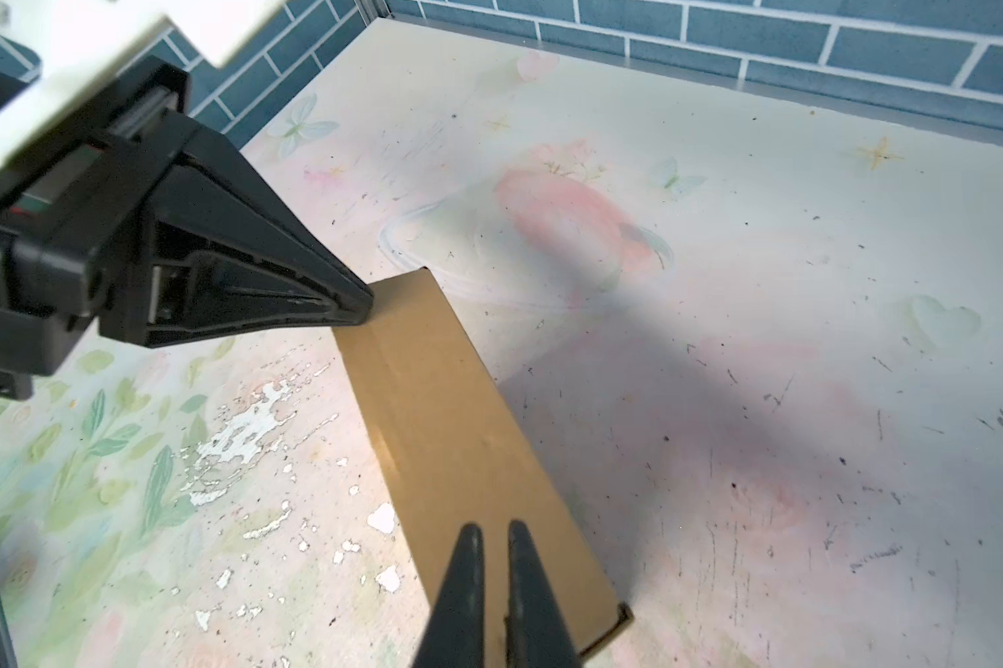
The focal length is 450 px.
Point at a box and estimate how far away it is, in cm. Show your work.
Pixel: (459, 465)
Opposite edges: (398, 519), (528, 443)
Span in pixels = sqrt((528 - 398)**2 + (519 - 443)**2) = 151 px
Physical span ~ 5.0 cm
Distance from the camera = focal length * physical span / span in pixels = 450 * 5.0 / 151 = 14.9 cm
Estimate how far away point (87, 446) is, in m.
0.42
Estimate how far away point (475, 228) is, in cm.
42.4
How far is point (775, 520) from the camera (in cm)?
25.6
